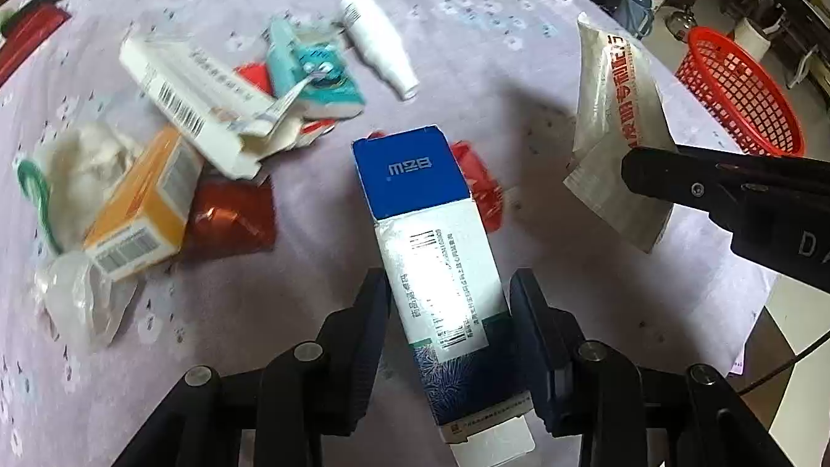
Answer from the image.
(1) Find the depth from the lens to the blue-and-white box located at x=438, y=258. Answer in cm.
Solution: 11.5 cm
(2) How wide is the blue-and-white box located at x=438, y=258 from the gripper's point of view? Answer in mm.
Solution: 33 mm
